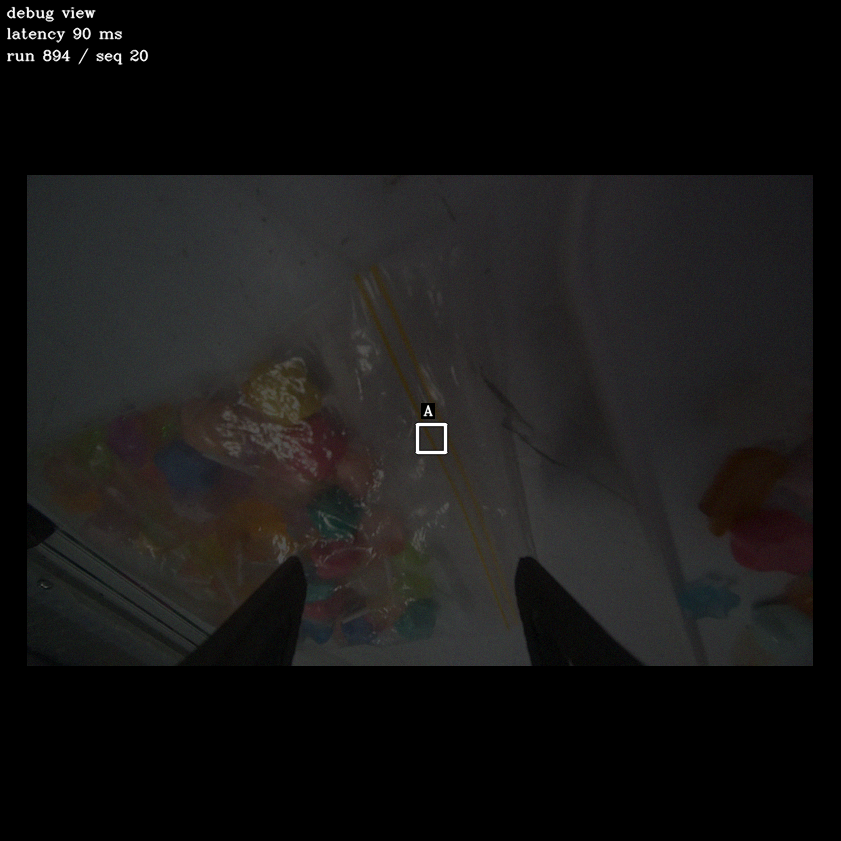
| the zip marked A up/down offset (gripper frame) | Up: 35 mm. |
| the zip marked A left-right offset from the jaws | Right: 6 mm. |
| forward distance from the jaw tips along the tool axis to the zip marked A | 26 mm. |
